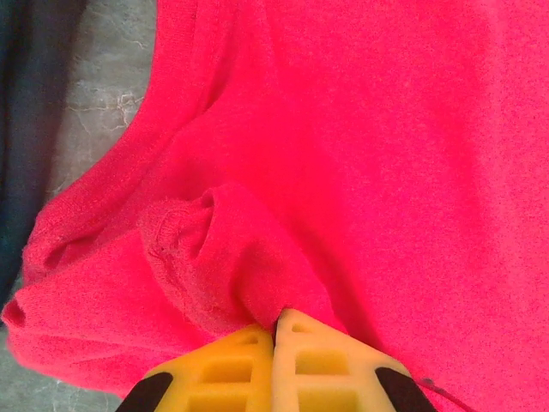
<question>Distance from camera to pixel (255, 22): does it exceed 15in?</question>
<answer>No.</answer>
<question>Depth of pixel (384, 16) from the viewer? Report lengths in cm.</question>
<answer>Roughly 16.1cm from the viewpoint.</answer>
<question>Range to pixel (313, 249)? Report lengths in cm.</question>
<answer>Maybe 16.3cm.</answer>
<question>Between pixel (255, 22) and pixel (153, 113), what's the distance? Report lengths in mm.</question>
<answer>roughly 64mm</answer>
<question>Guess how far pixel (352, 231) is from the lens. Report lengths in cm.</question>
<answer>That's 16.5cm.</answer>
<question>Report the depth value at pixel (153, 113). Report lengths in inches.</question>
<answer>Around 6.3in.</answer>
